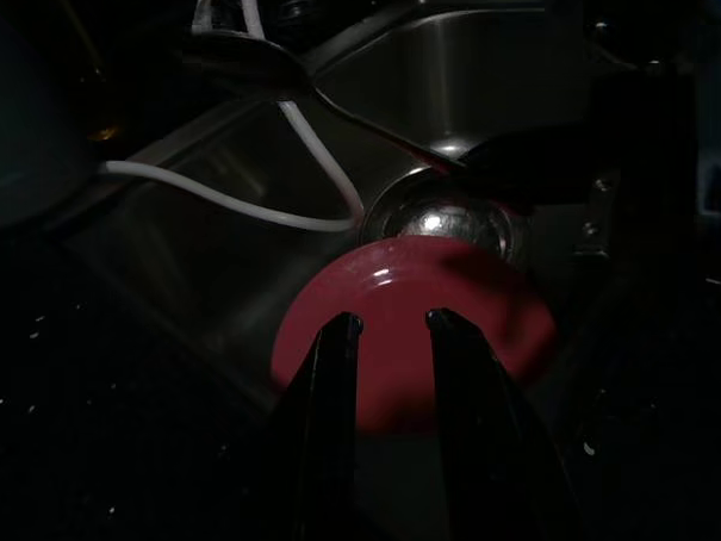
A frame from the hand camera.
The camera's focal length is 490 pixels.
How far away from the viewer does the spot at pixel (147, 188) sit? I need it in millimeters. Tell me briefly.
From the viewpoint of this photo, the spot at pixel (147, 188) is 412 millimeters away.
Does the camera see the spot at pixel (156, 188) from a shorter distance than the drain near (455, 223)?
yes
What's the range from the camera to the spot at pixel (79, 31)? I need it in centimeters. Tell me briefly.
Along the camera's viewing axis, the spot at pixel (79, 31) is 38.7 centimeters out.
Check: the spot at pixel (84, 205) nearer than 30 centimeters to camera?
no
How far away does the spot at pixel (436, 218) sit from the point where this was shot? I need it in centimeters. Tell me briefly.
The distance between the lens and the spot at pixel (436, 218) is 51.2 centimeters.
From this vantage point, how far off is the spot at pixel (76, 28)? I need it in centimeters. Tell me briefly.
From the lens, the spot at pixel (76, 28) is about 38.6 centimeters away.
